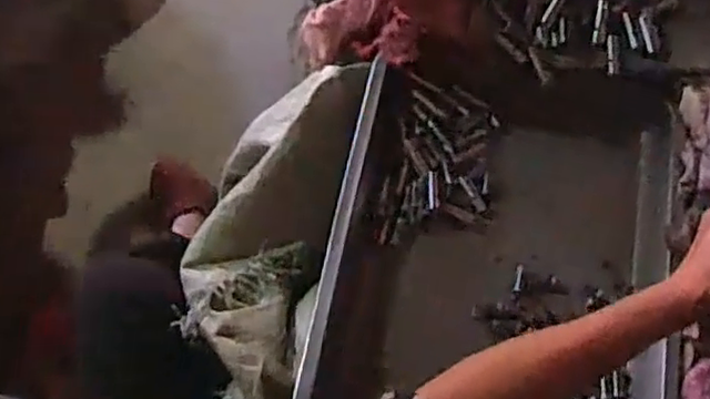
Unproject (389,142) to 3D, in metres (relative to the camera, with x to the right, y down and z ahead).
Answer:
(0.032, -0.050, 0.646)

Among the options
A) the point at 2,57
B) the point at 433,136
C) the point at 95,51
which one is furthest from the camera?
the point at 95,51

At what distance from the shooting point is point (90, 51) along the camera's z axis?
125.9 cm

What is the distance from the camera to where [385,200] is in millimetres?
629

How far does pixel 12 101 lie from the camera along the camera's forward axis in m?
1.159

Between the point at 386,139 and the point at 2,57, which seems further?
the point at 2,57

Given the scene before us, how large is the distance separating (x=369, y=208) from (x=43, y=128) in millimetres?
757

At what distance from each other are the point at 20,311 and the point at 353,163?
2.511 feet

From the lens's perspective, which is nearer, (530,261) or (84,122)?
(530,261)

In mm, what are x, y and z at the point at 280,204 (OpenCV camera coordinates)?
(-65, 5, 653)

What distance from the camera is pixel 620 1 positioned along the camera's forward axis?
0.627 m

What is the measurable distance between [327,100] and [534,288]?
0.242m

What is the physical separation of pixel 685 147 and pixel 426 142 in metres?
0.224

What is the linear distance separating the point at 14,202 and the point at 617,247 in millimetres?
919

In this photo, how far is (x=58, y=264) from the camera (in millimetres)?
1166

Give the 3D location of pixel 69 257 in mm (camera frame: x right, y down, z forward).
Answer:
(-440, 93, 1171)

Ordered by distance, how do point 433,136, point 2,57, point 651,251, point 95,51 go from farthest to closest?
point 95,51 > point 2,57 > point 433,136 > point 651,251

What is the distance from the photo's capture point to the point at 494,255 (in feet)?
2.030

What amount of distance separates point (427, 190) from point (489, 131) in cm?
8.4

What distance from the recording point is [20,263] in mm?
1156

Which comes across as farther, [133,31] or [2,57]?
[133,31]

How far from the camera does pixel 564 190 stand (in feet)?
2.097

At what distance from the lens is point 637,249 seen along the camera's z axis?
605mm
